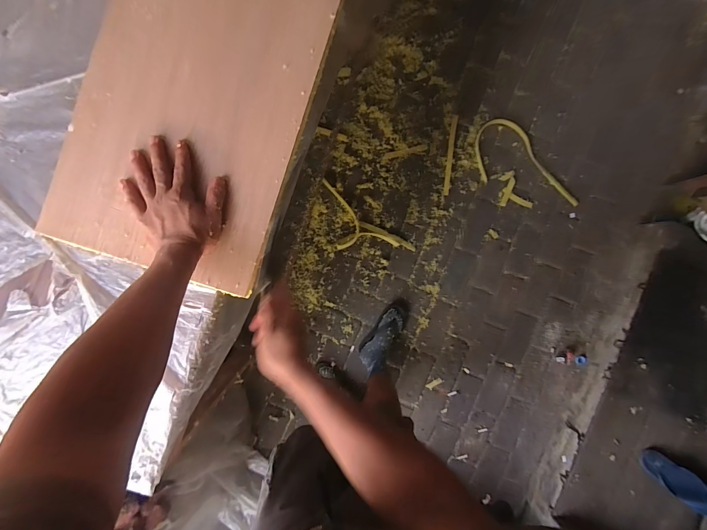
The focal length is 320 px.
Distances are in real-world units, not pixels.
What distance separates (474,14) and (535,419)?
5.055ft

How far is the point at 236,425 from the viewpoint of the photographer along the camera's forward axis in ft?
3.621

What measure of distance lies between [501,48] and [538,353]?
3.848ft

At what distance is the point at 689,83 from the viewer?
1177 mm

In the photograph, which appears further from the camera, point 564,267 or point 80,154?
point 564,267

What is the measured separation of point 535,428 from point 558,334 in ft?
1.250

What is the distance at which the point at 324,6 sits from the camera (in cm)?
43.3

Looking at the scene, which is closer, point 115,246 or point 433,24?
point 115,246

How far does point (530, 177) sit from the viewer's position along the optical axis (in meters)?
1.225

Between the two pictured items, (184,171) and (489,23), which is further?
(489,23)

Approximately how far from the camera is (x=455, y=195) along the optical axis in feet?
3.936

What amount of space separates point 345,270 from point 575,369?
3.133 ft

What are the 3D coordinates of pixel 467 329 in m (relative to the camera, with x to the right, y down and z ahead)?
(0.456, 0.259, 1.263)

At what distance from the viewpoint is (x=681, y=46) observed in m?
1.193

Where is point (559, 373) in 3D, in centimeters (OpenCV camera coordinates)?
(79.0, 41.6, 121.7)

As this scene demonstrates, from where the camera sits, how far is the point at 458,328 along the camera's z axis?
1.269m

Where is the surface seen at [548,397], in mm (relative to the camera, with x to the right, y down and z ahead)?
(759, 515, 1234)

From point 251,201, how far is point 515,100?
1.169 meters

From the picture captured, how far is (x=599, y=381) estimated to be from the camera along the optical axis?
1131 mm

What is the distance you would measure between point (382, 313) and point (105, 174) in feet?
3.133

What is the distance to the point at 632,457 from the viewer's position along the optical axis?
1.090m
